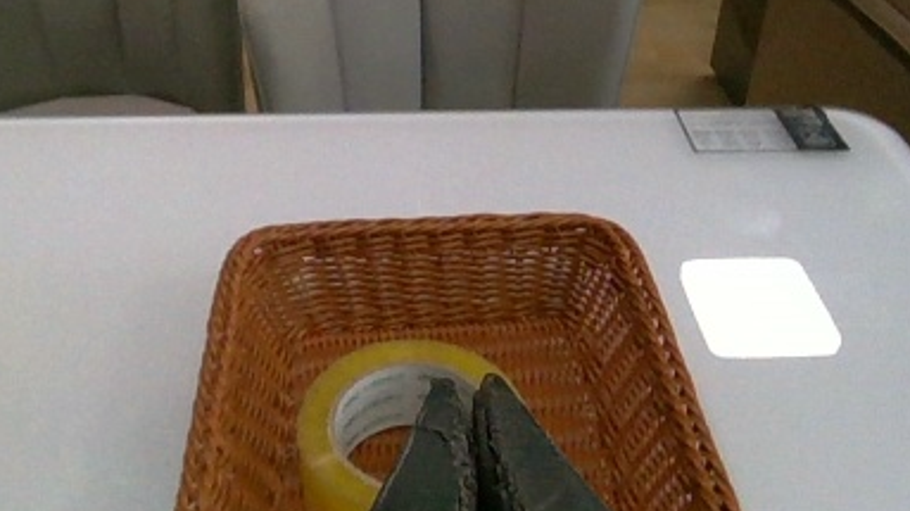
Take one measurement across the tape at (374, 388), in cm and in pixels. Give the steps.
Physical size ≈ 10.4 cm
Opposite edges: (304, 498), (437, 342)
Size in pixels = √((437 - 304)² + (498 - 342)²) = 205 px
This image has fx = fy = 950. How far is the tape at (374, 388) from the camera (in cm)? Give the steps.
Distance = focal length × physical size / size in pixels = 950 × 10.4 / 205 = 48.2 cm
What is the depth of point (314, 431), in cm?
44.3
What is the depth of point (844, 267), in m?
0.68
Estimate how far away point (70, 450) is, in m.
0.53
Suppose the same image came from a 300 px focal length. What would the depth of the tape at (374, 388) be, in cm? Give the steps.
Distance = focal length × physical size / size in pixels = 300 × 10.4 / 205 = 15.2 cm
